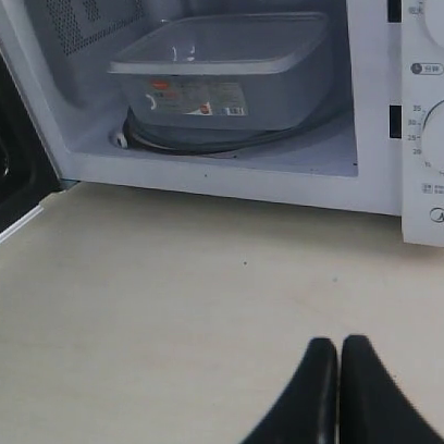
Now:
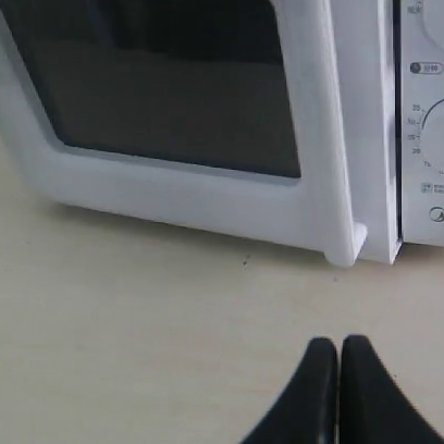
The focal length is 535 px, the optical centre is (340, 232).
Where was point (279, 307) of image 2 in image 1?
[279, 306]
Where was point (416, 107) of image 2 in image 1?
[416, 107]
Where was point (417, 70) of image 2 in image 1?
[418, 70]
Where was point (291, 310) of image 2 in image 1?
[290, 309]
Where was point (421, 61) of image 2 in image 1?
[422, 62]
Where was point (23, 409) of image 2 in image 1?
[23, 406]
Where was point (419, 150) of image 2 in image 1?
[420, 151]
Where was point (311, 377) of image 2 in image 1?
on the gripper
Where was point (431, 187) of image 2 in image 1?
[432, 188]
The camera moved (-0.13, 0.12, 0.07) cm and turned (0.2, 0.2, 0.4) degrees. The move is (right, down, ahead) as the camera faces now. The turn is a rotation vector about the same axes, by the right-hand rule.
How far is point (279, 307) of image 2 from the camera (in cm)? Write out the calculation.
In image 1: (279, 306)
Lens distortion: small
Without the rotation = (279, 306) rotated by (-0.2, -0.2, -0.4) degrees = (278, 308)
Parallax in x = 278 − 279 = -1 px, too small to triangulate
Estimated depth ≈ 37.5 cm
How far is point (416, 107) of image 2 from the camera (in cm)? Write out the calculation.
In image 1: (416, 107)
Lens distortion: small
Without the rotation = (416, 107) rotated by (-0.2, -0.2, -0.4) degrees = (413, 109)
Parallax in x = 413 − 416 = -3 px, too small to triangulate
Estimated depth ≈ 32.5 cm
